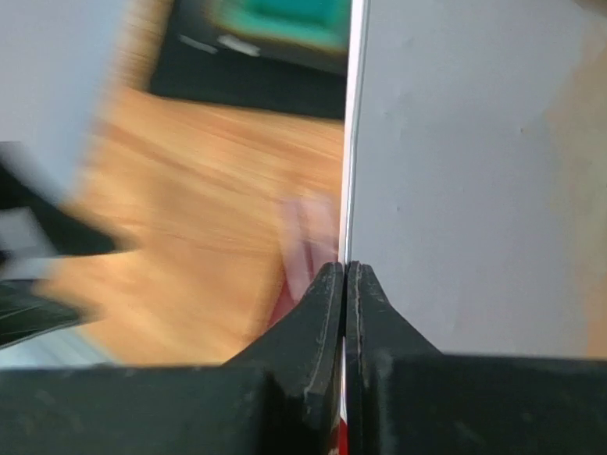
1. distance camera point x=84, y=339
about 64.7 cm
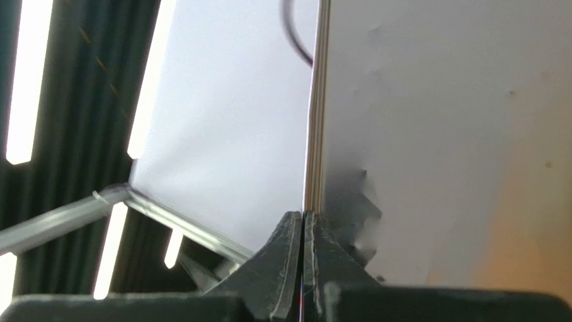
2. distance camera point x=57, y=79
about 194.3 cm
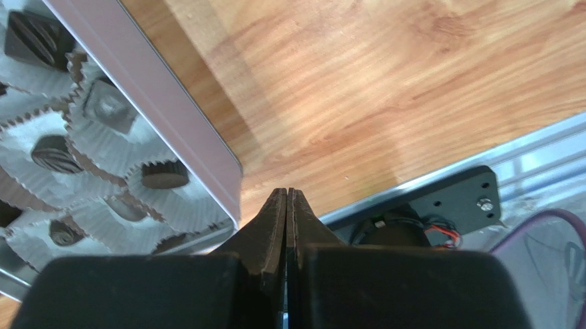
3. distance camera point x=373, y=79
about 21.7 cm
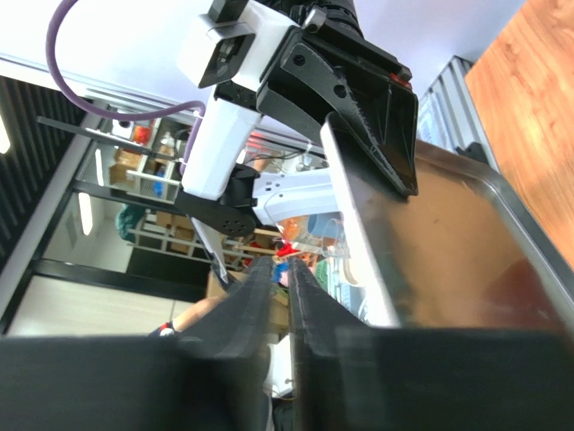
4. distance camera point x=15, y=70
about 78.3 cm
